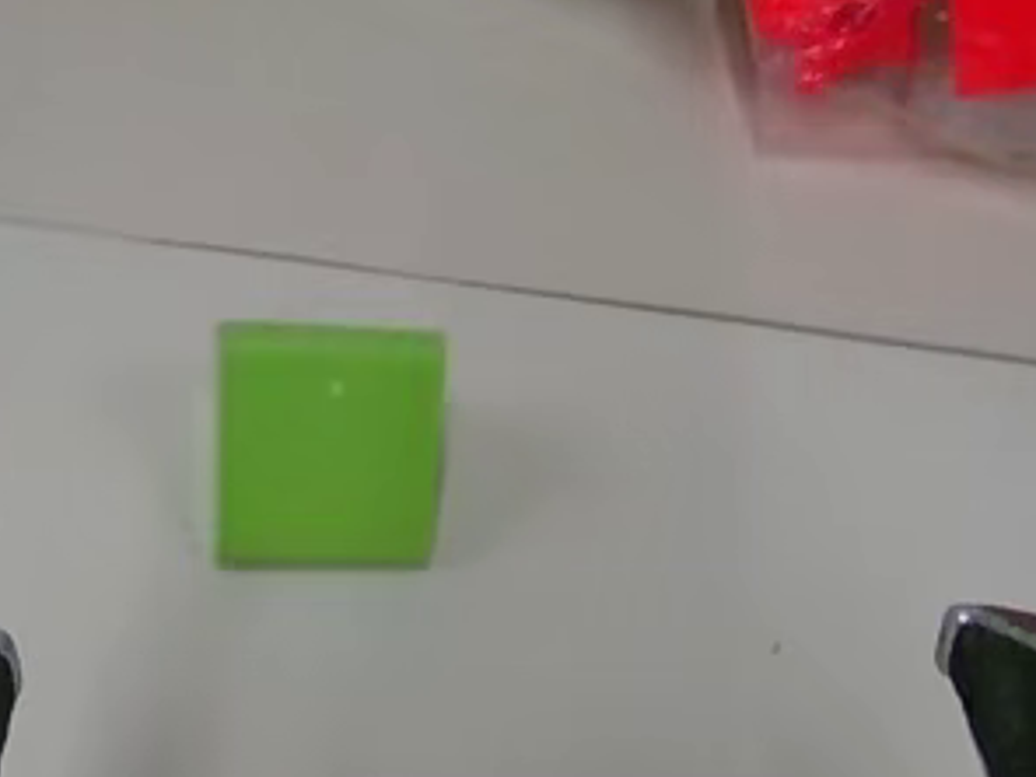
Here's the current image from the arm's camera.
camera depth of the light green block at (334, 411) ... 17.7 cm
the light green block at (334, 411) width, estimated ... 2.9 cm
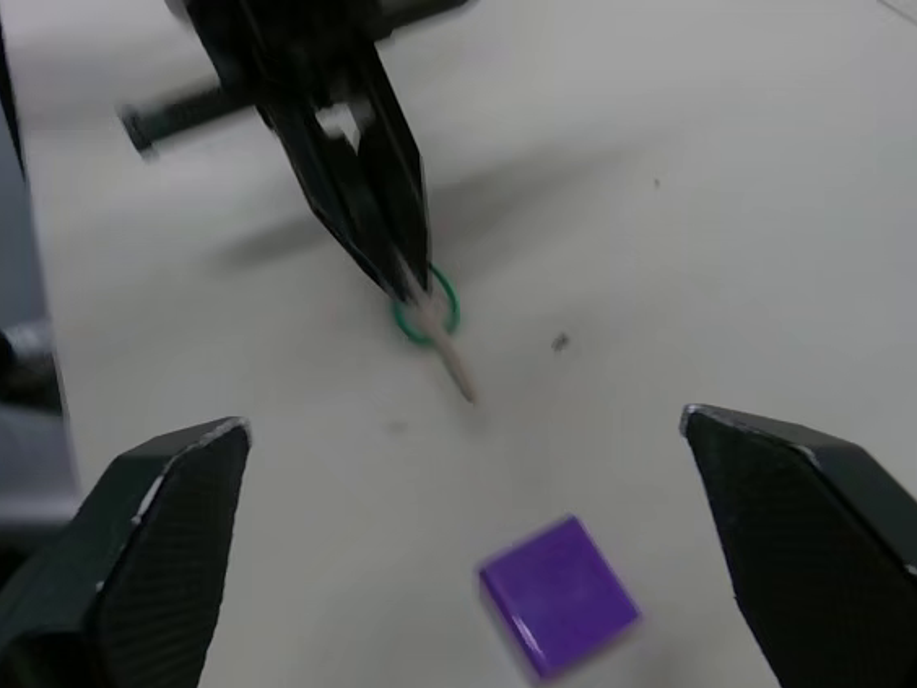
camera depth of the small purple plastic block ... 15.7 cm
the small purple plastic block width, estimated ... 2.9 cm
